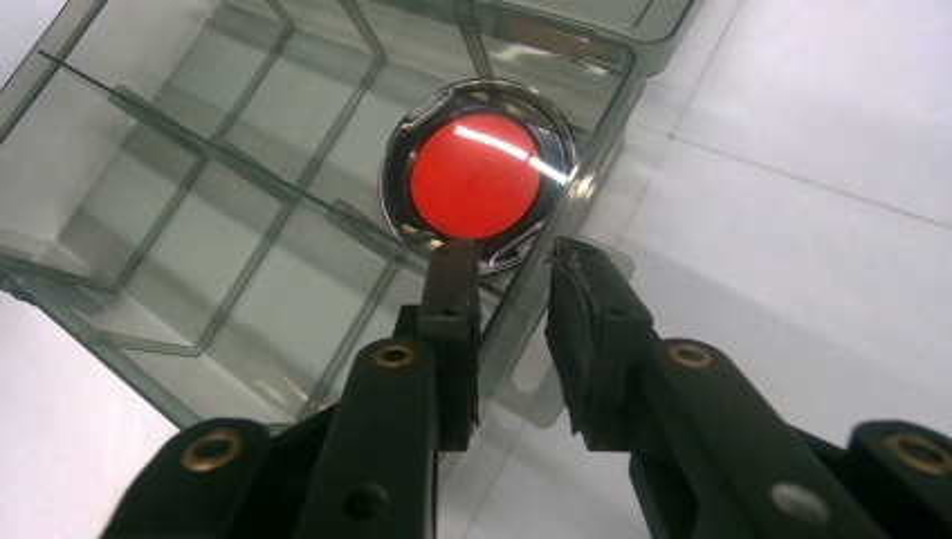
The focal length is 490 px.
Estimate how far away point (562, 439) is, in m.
0.132
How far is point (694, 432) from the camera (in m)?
0.055
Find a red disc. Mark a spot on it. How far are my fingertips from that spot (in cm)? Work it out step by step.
Where the fingertips would meet: at (513, 297), depth ~ 11.2 cm
Red disc: at (474, 176), depth ~ 14.5 cm
Ahead = object depth - fingertip depth = 14.5 - 11.2 = 3.3 cm
Right of the fingertips ~ -0.9 cm
Down from the fingertips ~ -3.4 cm
Straight-line distance = sqrt(ahead**2 + right**2 + down**2) = sqrt(3.3**2 + (-0.9)**2 + (-3.4)**2) = 4.8 cm
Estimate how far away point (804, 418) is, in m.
0.119
